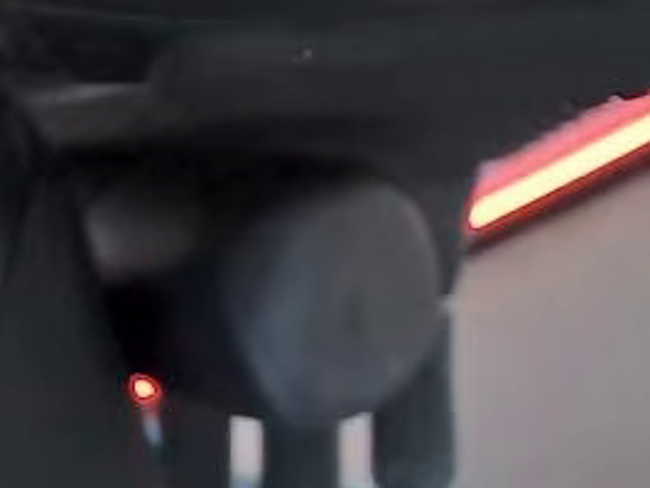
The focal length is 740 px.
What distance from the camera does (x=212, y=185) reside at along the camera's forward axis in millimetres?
73

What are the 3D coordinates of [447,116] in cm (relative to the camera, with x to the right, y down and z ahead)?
(1.0, -1.0, 6.6)

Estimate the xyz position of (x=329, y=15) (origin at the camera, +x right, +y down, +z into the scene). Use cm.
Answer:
(0.0, -1.5, 5.6)

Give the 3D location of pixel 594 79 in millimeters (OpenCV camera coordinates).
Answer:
(20, -12, 64)

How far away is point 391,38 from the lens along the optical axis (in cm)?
5.8

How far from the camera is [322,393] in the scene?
7.6 cm

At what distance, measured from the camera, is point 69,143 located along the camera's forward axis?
0.066m

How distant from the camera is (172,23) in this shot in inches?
2.16

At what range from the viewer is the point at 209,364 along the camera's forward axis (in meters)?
0.074

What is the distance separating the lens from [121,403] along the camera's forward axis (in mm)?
72

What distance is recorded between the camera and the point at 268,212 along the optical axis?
7.1cm

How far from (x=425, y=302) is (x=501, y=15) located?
31mm

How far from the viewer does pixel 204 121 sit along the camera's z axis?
2.56 inches
